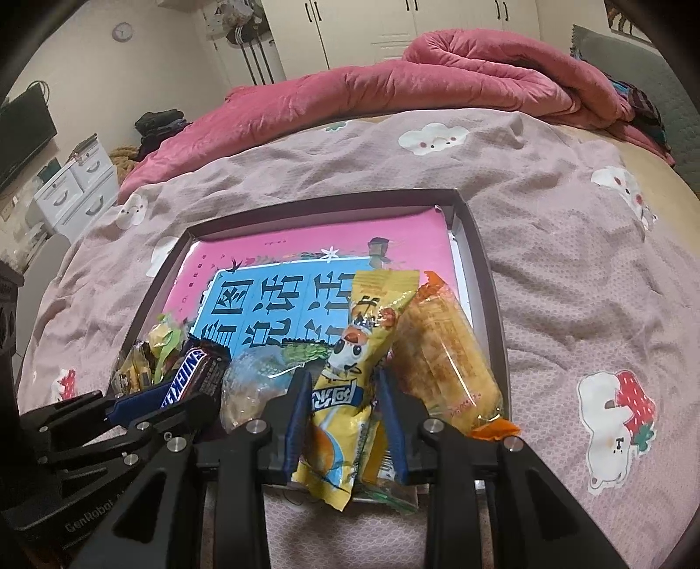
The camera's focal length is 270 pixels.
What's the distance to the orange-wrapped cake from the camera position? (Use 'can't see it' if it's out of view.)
12.4 centimeters

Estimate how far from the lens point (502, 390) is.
11.5 centimeters

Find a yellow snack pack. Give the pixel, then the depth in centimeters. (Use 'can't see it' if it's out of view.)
(350, 384), 11.2 centimeters

